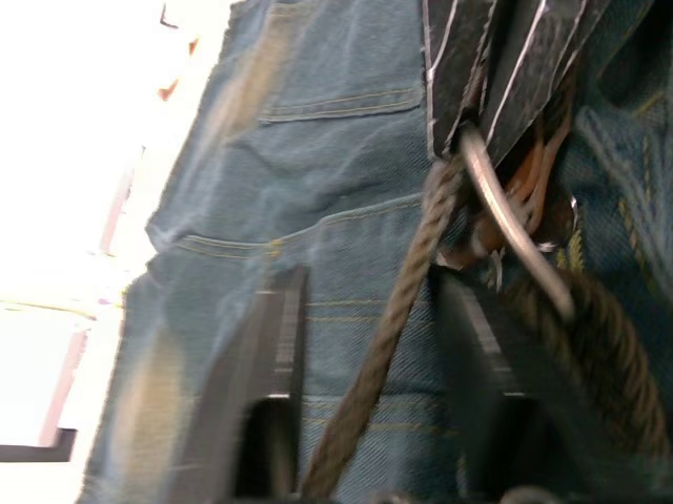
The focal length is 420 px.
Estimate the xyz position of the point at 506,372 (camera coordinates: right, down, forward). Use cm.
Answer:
(2.7, 1.9, 6.5)

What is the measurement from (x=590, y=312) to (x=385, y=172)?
93 millimetres

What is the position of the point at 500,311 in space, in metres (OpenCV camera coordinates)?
(0.031, 0.011, 0.080)

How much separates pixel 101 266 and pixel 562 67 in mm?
445

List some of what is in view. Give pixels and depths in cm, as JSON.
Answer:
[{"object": "buckle", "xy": [506, 225], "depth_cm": 8.0}, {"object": "braided belt", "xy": [379, 347], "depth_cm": 7.9}]

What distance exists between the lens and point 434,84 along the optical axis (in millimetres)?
77

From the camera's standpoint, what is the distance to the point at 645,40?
0.305 ft

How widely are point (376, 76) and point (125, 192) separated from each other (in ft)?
2.340

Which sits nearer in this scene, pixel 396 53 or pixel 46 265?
pixel 396 53

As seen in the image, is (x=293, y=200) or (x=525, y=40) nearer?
(x=525, y=40)

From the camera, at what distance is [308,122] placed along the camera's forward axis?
0.752 ft

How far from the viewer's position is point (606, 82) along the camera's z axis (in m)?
0.096

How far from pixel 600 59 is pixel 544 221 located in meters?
0.041

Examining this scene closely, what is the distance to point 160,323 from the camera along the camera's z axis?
30.7 centimetres

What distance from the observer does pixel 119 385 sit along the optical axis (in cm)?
36.3

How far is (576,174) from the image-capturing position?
0.095 m

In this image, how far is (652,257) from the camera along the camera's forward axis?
0.269ft
